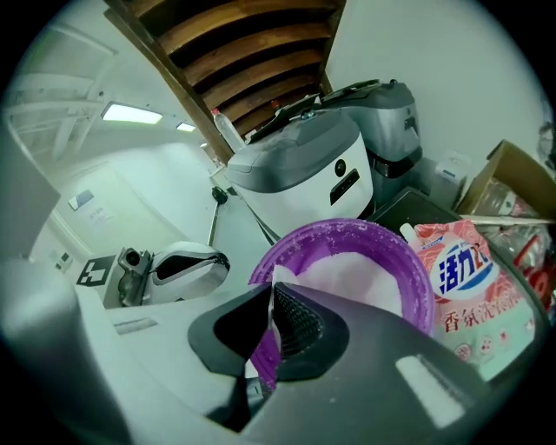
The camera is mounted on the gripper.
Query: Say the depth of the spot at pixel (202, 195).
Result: 3.22 metres
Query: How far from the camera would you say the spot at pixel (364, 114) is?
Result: 0.49 metres
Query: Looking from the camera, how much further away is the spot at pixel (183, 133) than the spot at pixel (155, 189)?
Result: 1.42 metres
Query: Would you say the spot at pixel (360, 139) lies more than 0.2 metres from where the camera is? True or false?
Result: True
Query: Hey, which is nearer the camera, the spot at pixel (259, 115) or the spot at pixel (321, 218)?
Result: The spot at pixel (321, 218)
